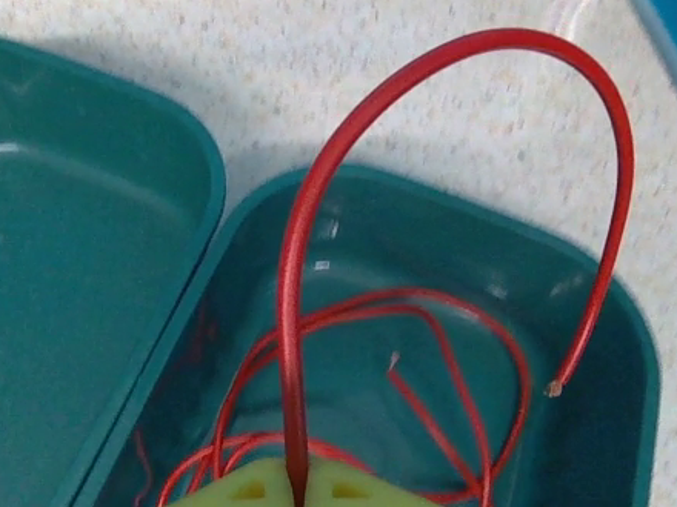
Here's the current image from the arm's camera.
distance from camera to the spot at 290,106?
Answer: Somewhere near 13.1 in.
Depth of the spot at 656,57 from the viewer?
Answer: Its depth is about 15.3 in.
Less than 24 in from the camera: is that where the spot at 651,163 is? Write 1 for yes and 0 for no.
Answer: 1
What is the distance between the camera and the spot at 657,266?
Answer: Looks like 12.5 in.
